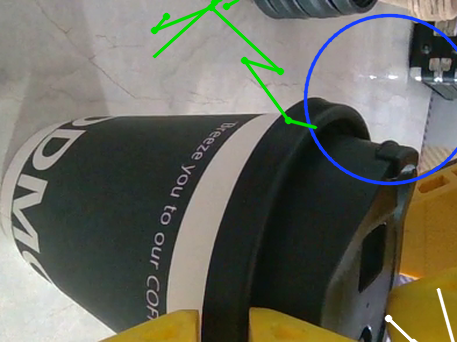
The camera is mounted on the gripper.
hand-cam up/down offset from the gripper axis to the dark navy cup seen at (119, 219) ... up by 0.8 cm
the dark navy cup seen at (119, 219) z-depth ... 11.7 cm
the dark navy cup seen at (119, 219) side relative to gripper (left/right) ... left
